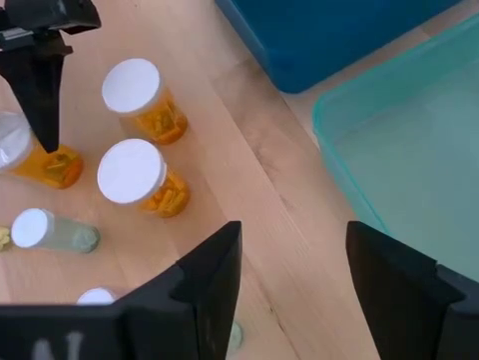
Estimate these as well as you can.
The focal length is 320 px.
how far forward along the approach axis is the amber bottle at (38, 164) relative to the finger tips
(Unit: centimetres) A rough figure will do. 14
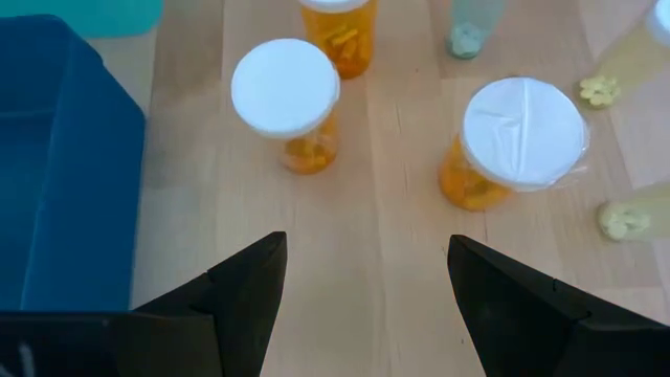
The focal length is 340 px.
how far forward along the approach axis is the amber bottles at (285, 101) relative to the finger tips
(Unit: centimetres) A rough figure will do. 5
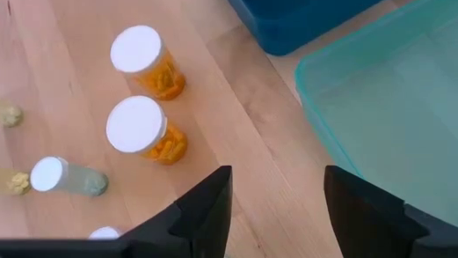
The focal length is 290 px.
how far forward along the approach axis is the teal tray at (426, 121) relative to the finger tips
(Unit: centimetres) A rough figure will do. 13
